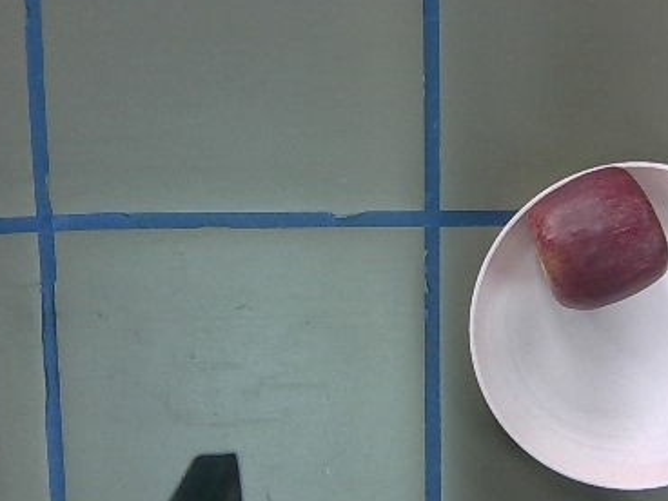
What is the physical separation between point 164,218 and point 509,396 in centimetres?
23.9

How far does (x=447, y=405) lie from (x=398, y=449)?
0.138 feet

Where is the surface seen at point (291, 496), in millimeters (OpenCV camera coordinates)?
(-27, 157, 546)

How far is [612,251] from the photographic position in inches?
17.13

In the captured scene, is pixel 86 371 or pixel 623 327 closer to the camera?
pixel 623 327

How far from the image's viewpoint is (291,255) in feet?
1.750

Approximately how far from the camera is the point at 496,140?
51.5 cm

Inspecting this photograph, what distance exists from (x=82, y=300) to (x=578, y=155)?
0.320 m

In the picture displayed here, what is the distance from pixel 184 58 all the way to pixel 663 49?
291 mm

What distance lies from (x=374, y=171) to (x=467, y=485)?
0.207 m

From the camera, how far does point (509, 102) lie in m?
0.512

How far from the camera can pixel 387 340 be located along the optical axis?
1.743 feet

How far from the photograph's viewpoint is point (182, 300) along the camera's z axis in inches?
21.38

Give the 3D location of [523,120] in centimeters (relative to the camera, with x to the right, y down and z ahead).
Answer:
(11.6, -8.0, 51.2)

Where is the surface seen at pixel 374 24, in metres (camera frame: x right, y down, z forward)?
(0.025, -0.137, 0.517)

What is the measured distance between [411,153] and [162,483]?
26.2 centimetres

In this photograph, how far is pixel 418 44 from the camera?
51.5 cm

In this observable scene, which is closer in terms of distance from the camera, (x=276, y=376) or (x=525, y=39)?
(x=525, y=39)

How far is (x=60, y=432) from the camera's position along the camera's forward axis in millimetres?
558

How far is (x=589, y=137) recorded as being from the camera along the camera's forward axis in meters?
0.509
